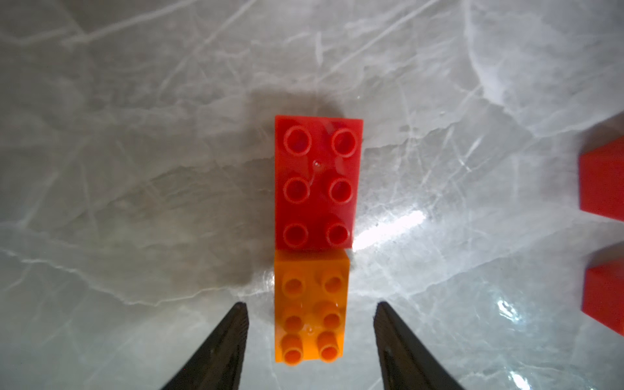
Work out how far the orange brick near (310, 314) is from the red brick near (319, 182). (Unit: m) around 0.055 m
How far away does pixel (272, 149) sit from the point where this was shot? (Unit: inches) around 3.8 in
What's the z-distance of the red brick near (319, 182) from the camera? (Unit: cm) around 8.1 cm
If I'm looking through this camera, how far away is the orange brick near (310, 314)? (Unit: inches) around 3.7 in
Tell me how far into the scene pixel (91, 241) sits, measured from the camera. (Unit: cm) around 9.6 cm
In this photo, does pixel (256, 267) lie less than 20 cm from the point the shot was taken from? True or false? true
